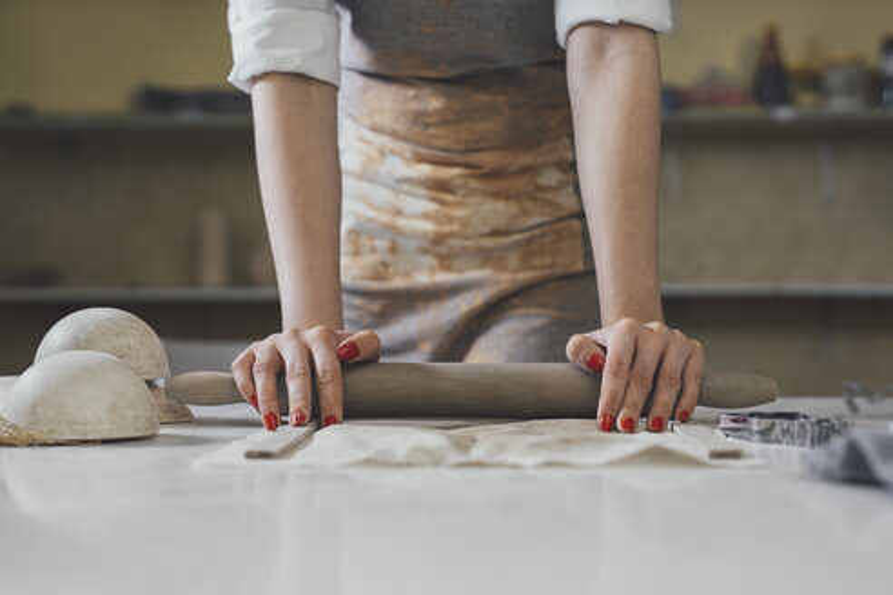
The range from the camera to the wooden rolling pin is 104.0cm.
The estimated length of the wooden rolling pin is 42.5cm.
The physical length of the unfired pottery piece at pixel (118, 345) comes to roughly 11.5cm.
